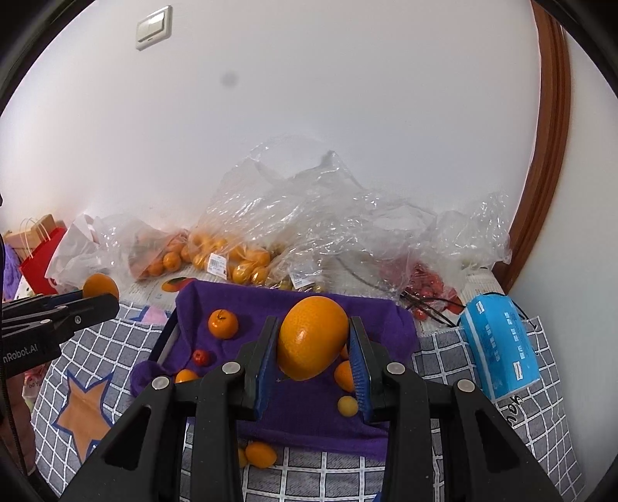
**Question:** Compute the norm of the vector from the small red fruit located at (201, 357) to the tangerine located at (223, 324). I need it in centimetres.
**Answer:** 5.7 centimeters

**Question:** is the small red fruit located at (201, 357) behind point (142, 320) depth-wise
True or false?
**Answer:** false

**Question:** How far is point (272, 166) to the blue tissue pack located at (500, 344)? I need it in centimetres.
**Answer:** 45.5 centimeters

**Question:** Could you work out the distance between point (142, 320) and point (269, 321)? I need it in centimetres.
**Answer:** 36.1 centimeters

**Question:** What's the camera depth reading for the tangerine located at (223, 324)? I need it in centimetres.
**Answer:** 30.0 centimeters

